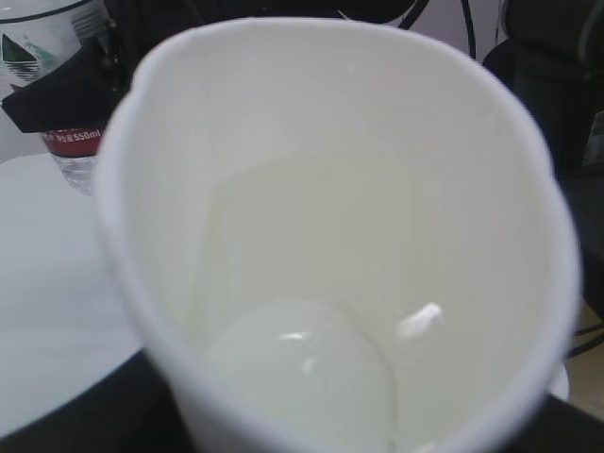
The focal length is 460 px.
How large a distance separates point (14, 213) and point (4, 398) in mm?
255

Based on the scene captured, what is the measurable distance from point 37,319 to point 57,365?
59 mm

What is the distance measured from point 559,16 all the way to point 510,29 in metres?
0.05

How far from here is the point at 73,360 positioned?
37.2cm

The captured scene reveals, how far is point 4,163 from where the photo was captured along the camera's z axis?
0.63m

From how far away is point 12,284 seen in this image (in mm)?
442

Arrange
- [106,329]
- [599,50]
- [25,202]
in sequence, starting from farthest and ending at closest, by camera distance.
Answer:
1. [25,202]
2. [106,329]
3. [599,50]

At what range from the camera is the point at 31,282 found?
443 millimetres

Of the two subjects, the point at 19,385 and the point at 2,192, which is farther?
the point at 2,192

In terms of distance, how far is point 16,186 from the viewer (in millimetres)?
577

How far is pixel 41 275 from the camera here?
0.45 metres

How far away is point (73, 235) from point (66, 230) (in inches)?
0.51

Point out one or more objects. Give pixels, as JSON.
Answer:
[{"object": "water", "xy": [311, 310]}]

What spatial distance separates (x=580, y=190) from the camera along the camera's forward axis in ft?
1.33

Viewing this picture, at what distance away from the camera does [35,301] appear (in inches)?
16.69

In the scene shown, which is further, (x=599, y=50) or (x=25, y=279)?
(x=25, y=279)

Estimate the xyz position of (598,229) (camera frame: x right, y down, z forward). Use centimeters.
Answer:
(23.2, 1.5, 36.7)

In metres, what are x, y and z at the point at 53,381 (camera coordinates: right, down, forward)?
(-0.190, 0.131, 0.358)
